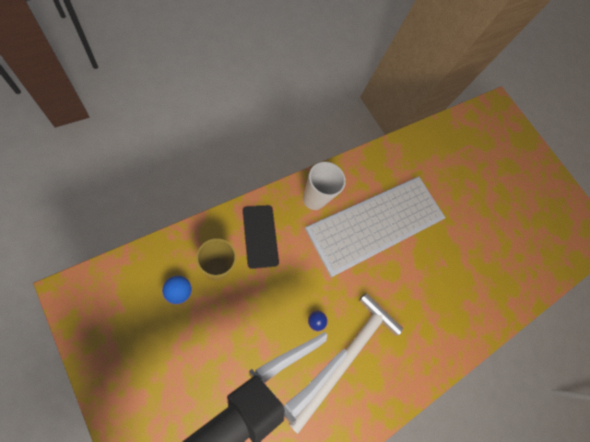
Of the two, the phone at (260, 237) and the ball at (176, 289), the farther is the phone.
Of the two, the spot at (302, 160) and the hammer at (352, 354), the farther is the spot at (302, 160).
Of the two, the cup at (216, 259) and the spot at (184, 36), the farther is the spot at (184, 36).
Of the two, the spot at (336, 185) and the spot at (35, 314), the farther is the spot at (35, 314).
